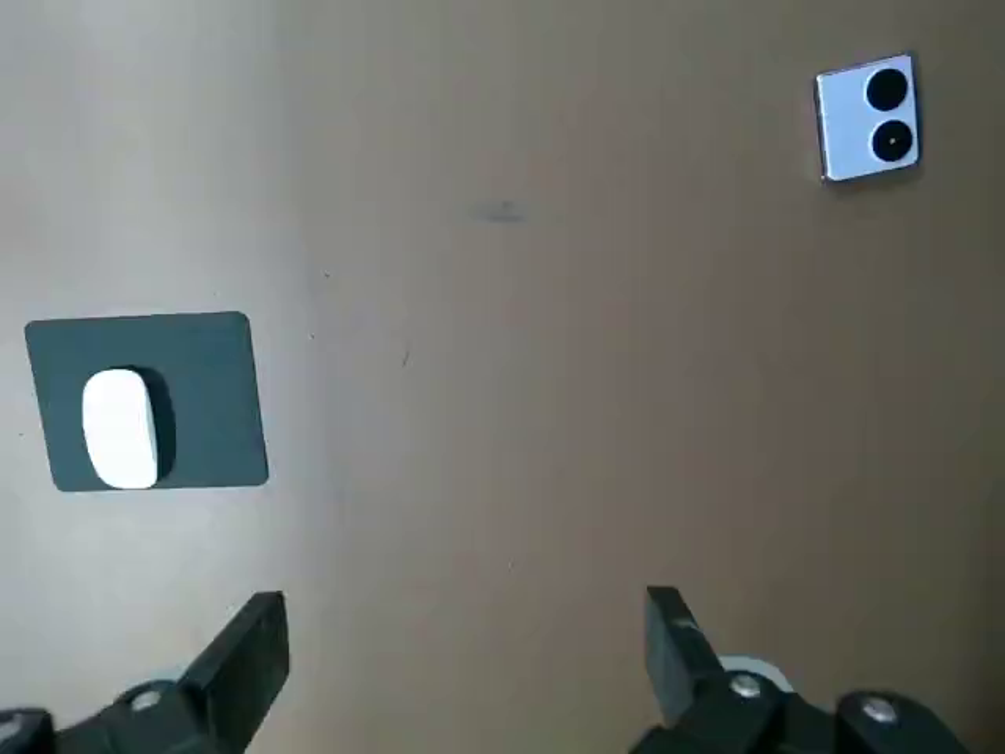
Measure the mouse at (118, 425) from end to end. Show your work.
Real size ≈ 11.0 cm
Edge pixels: (113, 370), (125, 489)
Size in the image = sqrt((125 - 113)^2 + (489 - 370)^2) = 120 px
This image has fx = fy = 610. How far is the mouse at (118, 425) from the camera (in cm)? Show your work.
Distance from the camera = focal length * real size / size in the image = 610 * 11.0 / 120 = 55.9 cm
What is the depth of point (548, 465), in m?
0.561
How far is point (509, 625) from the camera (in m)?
0.591
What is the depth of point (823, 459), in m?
0.555
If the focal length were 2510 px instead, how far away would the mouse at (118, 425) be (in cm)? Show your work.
Distance from the camera = focal length * real size / size in the image = 2510 * 11.0 / 120 = 230.1 cm
